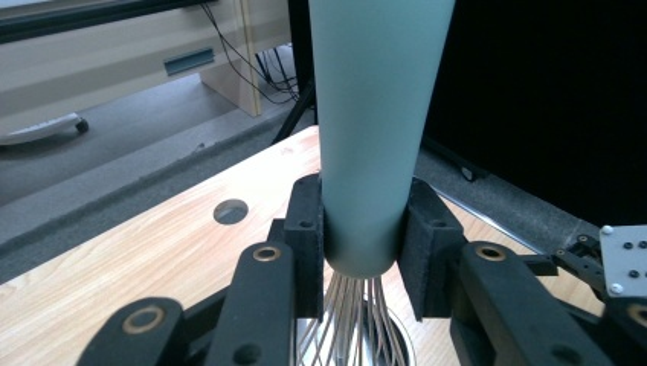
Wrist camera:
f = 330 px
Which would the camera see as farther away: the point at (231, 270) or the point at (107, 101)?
The point at (107, 101)
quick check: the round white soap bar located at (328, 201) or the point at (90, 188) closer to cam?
I can't spot any round white soap bar.
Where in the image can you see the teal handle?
(366, 115)
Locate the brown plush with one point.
I can't answer that: there isn't a brown plush in the photo.
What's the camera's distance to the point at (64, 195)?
1.29 meters
